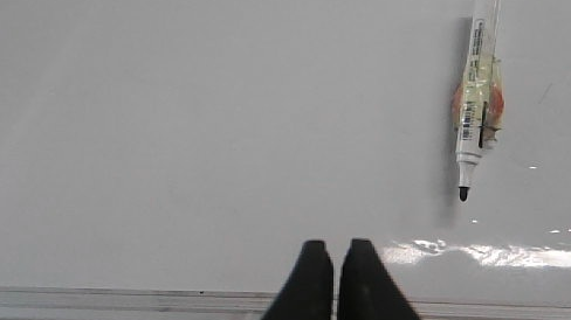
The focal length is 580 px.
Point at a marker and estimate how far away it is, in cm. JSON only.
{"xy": [481, 103], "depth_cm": 33.5}
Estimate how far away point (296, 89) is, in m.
0.36
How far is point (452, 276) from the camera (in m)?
0.33
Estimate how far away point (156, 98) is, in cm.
36.3
